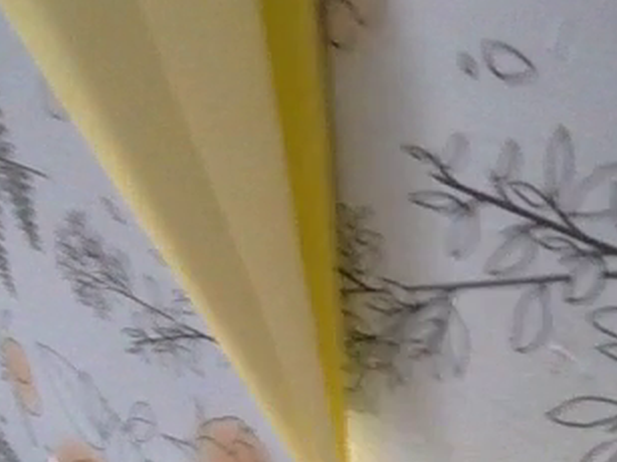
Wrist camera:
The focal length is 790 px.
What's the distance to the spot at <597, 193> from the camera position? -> 6.7 cm
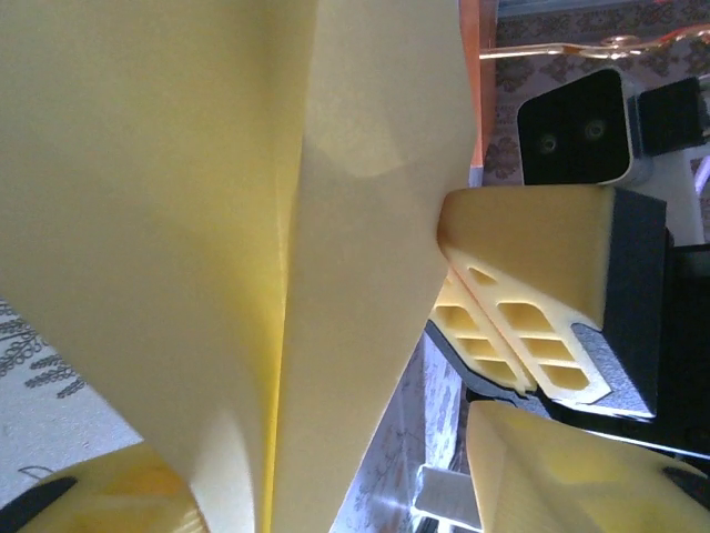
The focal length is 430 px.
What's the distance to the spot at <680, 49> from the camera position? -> 61.9 cm
